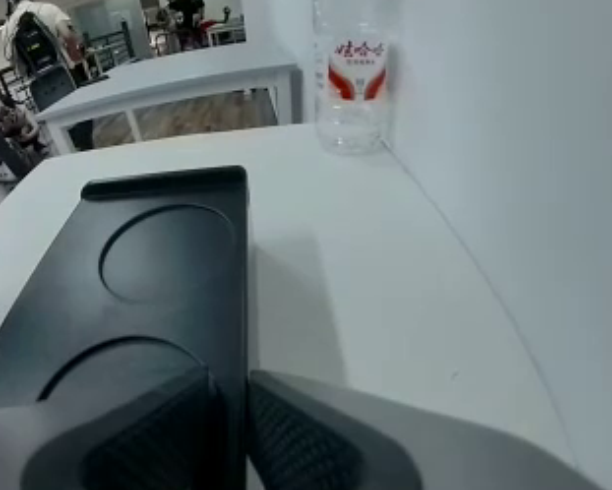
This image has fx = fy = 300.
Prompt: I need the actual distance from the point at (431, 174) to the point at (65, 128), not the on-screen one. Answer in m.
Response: approx 1.23 m

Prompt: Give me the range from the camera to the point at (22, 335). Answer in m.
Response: Maybe 0.11 m.

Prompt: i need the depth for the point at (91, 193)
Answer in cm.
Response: Approximately 19 cm.

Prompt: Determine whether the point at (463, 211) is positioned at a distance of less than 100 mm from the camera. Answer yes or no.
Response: No.

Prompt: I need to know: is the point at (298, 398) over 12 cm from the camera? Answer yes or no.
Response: No.

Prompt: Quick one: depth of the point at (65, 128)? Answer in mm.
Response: 849 mm.

